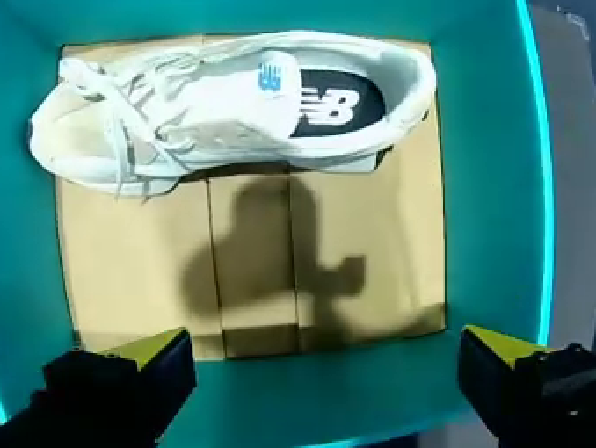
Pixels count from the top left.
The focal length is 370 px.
Looking at the spot at pixel [174, 354] and the spot at pixel [215, 264], what sits nearer the lens is the spot at pixel [174, 354].
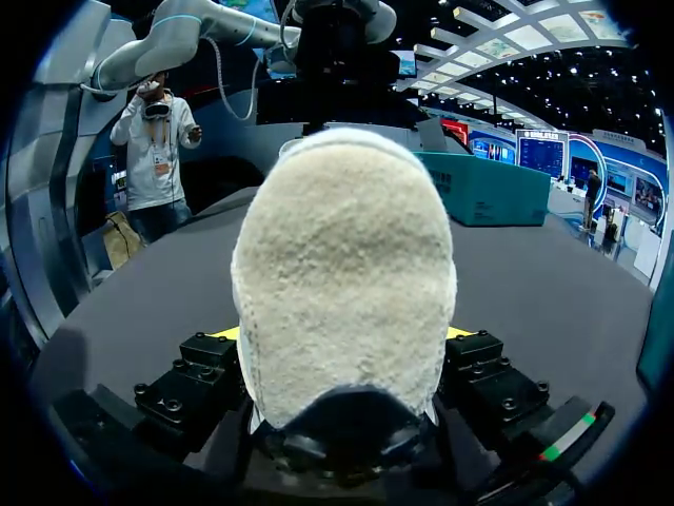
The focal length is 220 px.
Looking at the spot at pixel [515, 273] and the spot at pixel [433, 93], what sits nearer the lens is the spot at pixel [515, 273].
